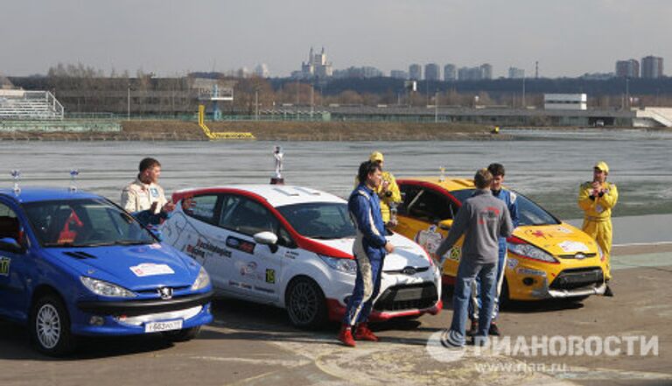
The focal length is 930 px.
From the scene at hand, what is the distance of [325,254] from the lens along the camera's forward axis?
33.0ft

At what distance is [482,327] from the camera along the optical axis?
951 cm

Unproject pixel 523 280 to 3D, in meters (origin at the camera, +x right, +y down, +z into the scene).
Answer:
(2.31, 1.08, 11.41)

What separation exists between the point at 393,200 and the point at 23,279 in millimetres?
5155

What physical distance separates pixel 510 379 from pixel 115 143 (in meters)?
72.9

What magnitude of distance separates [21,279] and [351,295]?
3298 mm

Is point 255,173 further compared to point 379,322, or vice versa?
point 255,173

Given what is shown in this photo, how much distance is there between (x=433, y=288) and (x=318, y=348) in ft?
5.43

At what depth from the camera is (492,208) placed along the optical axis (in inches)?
362

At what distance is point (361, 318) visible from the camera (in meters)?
9.47

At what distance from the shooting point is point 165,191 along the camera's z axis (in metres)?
26.7

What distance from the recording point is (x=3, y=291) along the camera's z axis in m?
9.37

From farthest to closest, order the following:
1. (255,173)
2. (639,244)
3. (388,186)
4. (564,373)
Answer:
(255,173) → (639,244) → (388,186) → (564,373)

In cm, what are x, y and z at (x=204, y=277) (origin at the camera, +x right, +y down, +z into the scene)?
(-134, 85, 944)

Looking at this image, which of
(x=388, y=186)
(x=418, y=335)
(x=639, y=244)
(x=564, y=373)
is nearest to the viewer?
(x=564, y=373)

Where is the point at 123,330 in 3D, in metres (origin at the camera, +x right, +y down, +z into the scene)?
(-1.96, 1.27, 8.58)

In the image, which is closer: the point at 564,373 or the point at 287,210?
the point at 564,373

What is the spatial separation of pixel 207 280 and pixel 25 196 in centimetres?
219

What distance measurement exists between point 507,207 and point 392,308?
5.34 ft

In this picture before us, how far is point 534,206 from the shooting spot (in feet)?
42.4

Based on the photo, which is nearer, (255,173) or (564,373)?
(564,373)

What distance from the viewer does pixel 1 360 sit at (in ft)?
28.3

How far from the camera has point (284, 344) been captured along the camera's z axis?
9.45 meters
